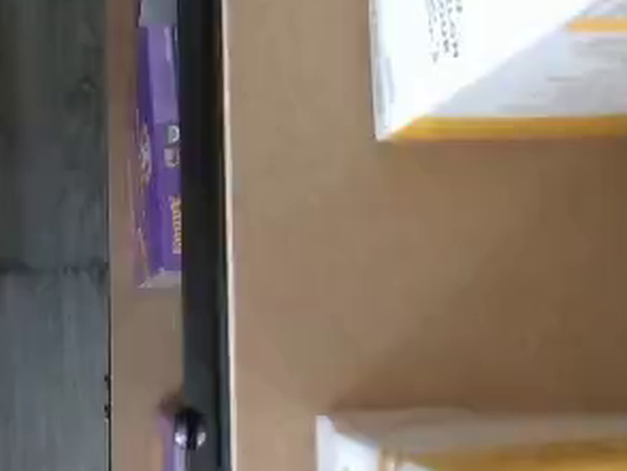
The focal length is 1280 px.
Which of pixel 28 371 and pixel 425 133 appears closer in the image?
pixel 425 133

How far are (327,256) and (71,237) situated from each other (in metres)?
0.728

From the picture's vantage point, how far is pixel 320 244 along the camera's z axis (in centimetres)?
24.9

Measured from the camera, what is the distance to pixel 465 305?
251mm

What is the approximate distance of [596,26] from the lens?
0.161m

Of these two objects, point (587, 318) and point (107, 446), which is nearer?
point (587, 318)

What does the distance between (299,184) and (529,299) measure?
5.0 centimetres

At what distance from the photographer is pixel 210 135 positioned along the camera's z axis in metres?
0.270

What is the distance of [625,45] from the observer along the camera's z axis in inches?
6.82

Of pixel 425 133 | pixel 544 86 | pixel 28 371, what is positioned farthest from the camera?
pixel 28 371

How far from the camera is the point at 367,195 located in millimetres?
251

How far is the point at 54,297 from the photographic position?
0.946m

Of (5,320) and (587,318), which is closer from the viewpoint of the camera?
(587,318)

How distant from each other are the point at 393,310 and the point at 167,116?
18.13 inches

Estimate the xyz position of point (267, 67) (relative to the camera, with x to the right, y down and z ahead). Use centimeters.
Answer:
(-0.9, -3.3, 25.1)

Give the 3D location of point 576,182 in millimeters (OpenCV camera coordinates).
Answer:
(52, -11, 257)

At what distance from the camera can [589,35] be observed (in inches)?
6.55

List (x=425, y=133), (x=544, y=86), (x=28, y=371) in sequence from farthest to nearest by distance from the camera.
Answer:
(x=28, y=371), (x=425, y=133), (x=544, y=86)

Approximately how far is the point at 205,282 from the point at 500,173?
7.0cm

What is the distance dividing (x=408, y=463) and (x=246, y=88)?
107 millimetres

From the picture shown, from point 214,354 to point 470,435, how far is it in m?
0.099

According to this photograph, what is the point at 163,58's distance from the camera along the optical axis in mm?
697

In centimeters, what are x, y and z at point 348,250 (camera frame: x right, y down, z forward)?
(0.7, 0.3, 24.9)
